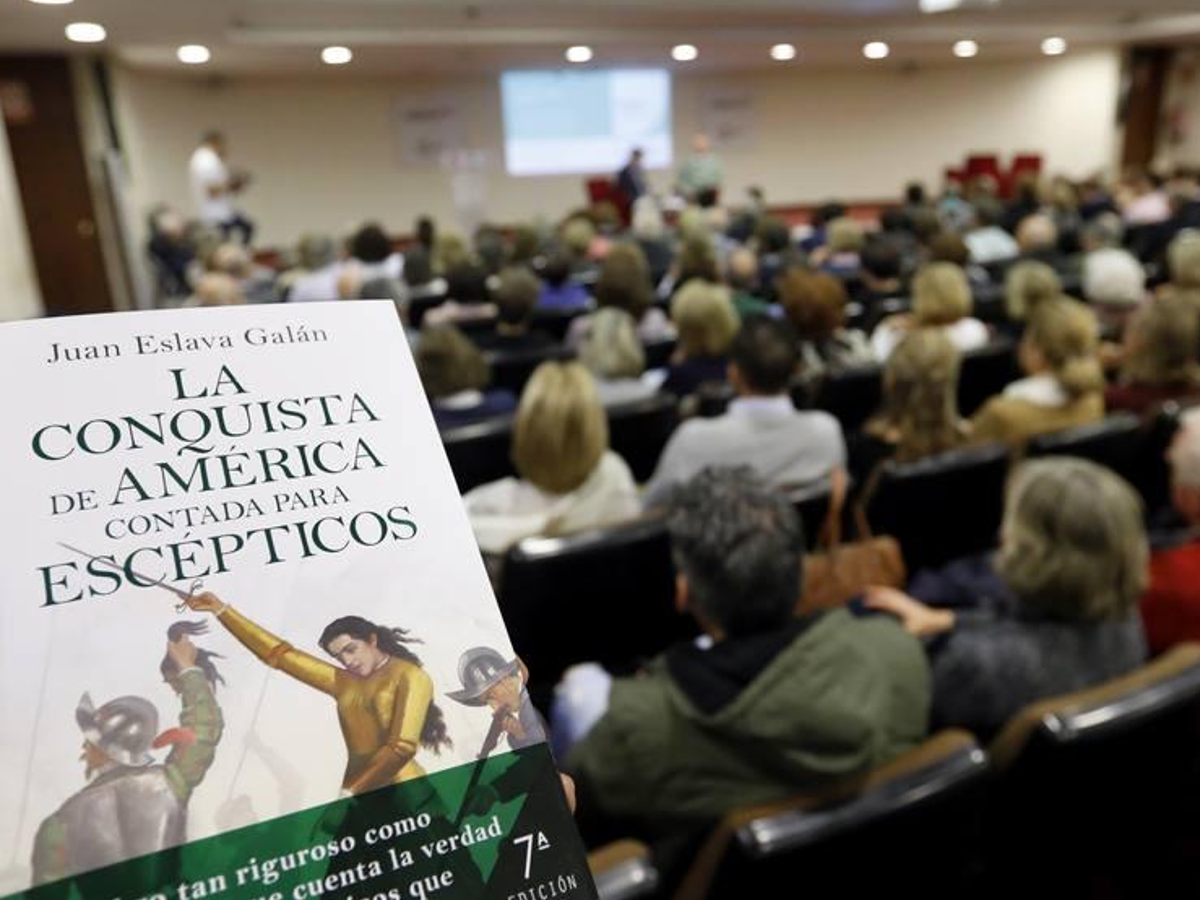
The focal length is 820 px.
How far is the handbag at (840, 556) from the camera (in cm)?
187.6
